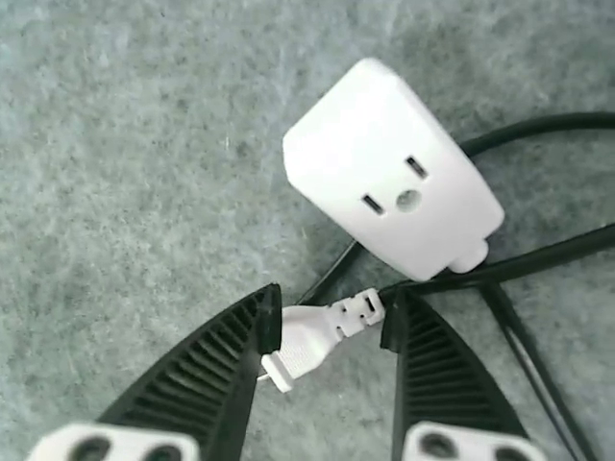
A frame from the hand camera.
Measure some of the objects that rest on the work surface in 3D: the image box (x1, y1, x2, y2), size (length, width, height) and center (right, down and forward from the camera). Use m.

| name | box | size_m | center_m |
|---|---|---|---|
| white power plug | [283, 59, 504, 280] | [0.050, 0.030, 0.037] | [0.023, -0.010, 0.104] |

